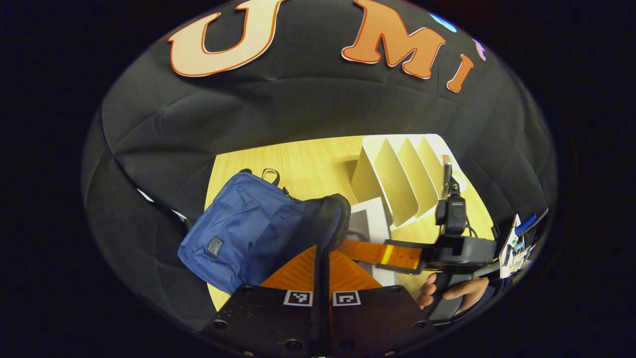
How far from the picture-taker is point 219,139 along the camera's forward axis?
0.485 m

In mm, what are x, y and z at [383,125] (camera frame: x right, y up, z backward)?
(292, 283, -609)

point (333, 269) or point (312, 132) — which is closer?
point (333, 269)

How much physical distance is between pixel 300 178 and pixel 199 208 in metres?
0.583

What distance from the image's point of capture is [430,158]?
42.3 cm

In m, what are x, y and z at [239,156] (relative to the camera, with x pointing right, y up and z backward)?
(-0.301, 0.118, -0.568)

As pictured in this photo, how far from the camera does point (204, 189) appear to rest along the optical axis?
0.601 metres

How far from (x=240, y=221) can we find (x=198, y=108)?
39.2 cm

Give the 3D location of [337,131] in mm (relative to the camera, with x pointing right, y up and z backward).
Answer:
(84, 235, -603)

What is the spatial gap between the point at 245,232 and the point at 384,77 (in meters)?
0.633

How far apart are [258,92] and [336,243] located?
454 millimetres

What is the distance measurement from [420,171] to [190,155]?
31.13 inches

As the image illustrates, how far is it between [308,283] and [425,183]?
1.399 feet

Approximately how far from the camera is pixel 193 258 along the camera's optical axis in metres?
0.226

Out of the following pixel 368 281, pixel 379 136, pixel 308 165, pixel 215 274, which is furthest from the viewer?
pixel 308 165

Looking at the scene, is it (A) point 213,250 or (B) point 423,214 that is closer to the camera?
(A) point 213,250

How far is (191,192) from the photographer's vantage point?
0.565 m

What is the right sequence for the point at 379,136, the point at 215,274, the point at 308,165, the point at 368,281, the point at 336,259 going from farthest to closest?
the point at 308,165, the point at 379,136, the point at 215,274, the point at 336,259, the point at 368,281

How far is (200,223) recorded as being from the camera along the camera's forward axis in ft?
0.925

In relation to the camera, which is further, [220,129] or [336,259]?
[220,129]

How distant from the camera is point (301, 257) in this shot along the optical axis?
0.114 meters

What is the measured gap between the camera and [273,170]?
1.770 feet

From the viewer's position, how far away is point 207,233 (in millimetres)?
277
